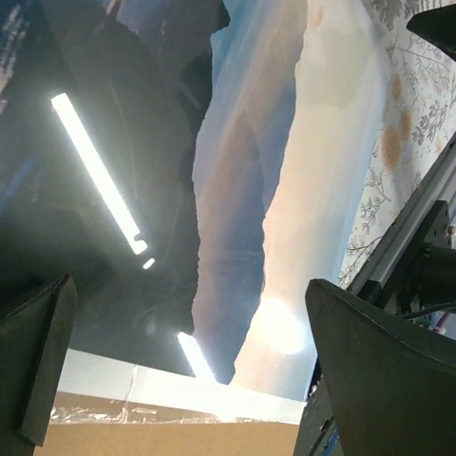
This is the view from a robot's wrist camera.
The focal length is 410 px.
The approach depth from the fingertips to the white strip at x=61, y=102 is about 0.05 m.
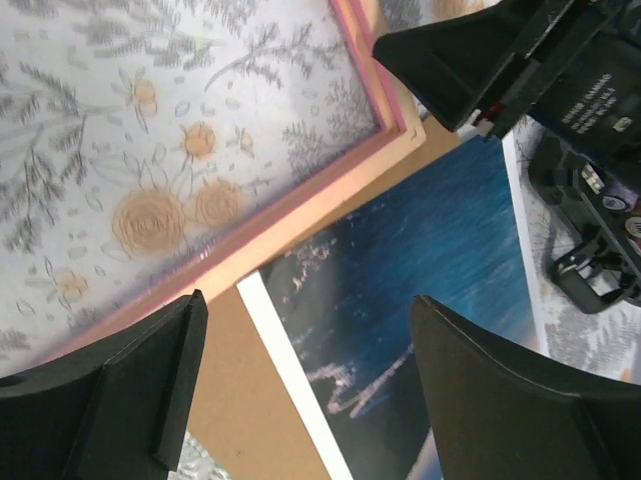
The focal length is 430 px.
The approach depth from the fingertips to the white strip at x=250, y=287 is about 0.08 m.
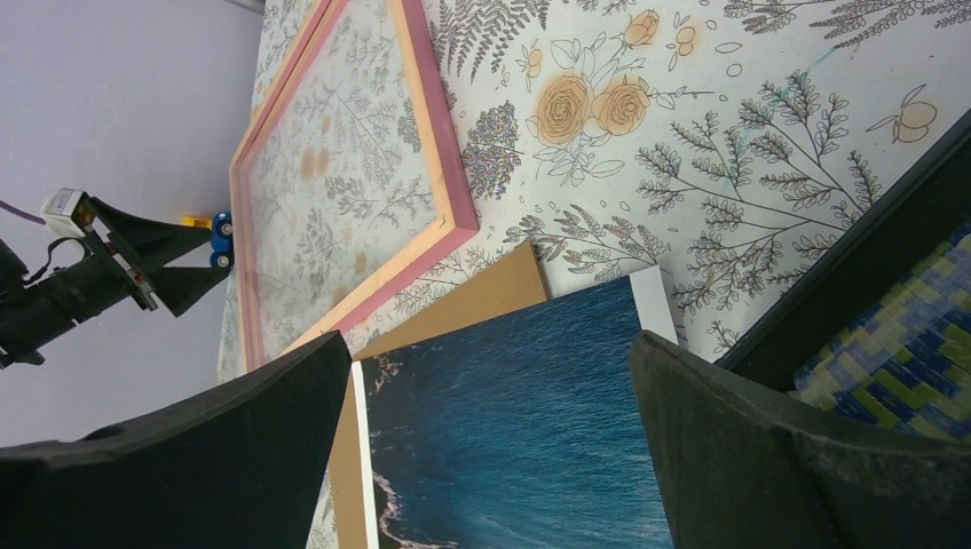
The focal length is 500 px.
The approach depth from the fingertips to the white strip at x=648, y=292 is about 0.06 m.
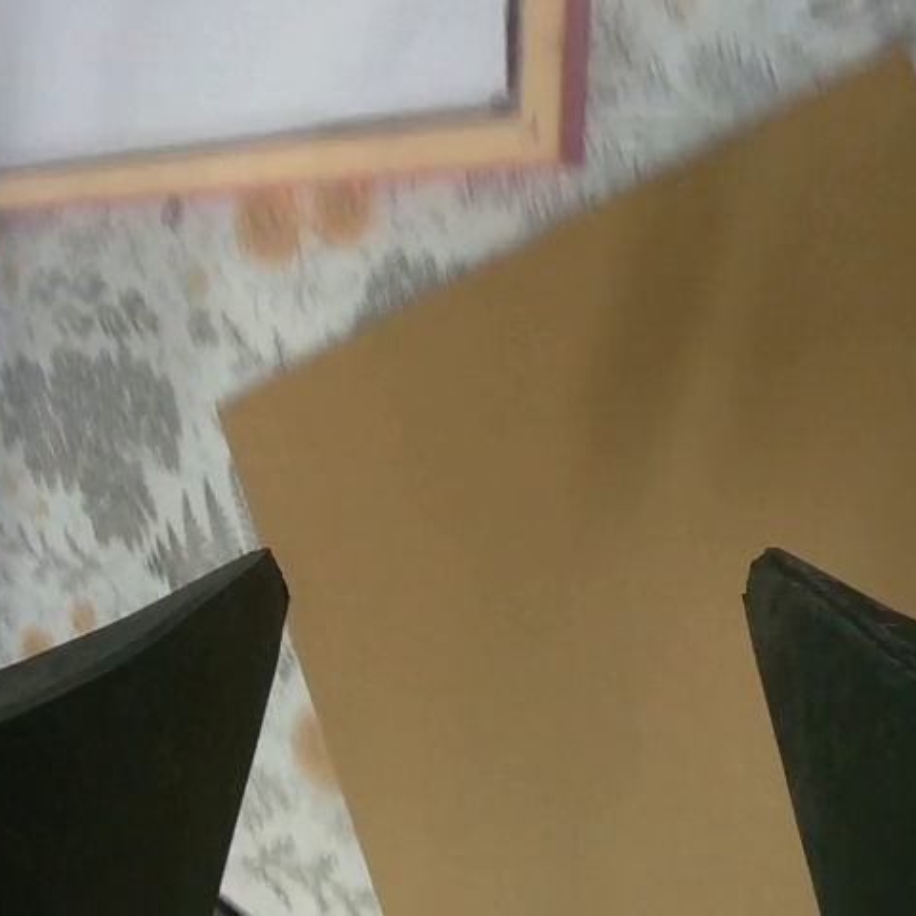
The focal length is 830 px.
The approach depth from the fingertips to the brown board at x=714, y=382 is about 0.11 m.
